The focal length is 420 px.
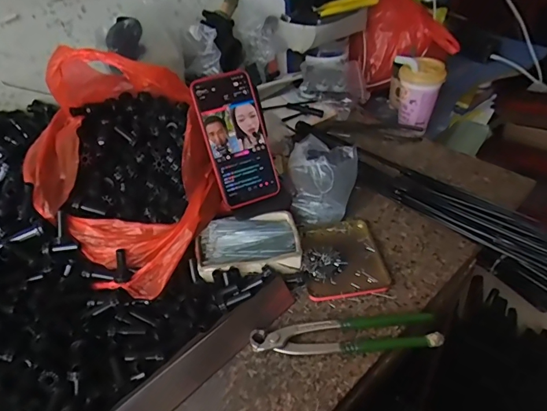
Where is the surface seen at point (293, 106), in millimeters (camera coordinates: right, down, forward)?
(39, -196, 834)

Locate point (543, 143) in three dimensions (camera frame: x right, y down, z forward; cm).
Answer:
(95.1, -21.9, 148.3)

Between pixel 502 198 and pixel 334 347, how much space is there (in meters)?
0.351

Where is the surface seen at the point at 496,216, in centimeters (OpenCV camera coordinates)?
(30.0, 1.4, 56.5)

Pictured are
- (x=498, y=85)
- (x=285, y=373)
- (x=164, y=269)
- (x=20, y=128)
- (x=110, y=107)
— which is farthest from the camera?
(x=498, y=85)

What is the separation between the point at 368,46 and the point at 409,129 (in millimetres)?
262

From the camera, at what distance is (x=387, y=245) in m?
0.559

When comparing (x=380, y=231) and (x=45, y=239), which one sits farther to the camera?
(x=380, y=231)

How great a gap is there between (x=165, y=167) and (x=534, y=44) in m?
1.190

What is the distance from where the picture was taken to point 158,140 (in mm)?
569

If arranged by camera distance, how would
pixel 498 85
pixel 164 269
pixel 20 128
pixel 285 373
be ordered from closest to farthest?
pixel 285 373 < pixel 164 269 < pixel 20 128 < pixel 498 85

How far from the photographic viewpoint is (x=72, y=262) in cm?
47.6

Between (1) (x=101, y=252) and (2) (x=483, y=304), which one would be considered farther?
(2) (x=483, y=304)

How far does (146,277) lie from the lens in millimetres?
486

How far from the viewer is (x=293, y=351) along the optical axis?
442 mm

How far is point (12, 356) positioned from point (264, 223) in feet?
1.019

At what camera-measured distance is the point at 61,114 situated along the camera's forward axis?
0.531 metres

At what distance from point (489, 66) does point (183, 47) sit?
0.795 m

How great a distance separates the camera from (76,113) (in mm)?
542

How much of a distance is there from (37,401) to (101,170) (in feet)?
0.893

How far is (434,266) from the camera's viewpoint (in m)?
0.527

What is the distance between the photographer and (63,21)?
692 millimetres

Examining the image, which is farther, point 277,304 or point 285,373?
point 277,304
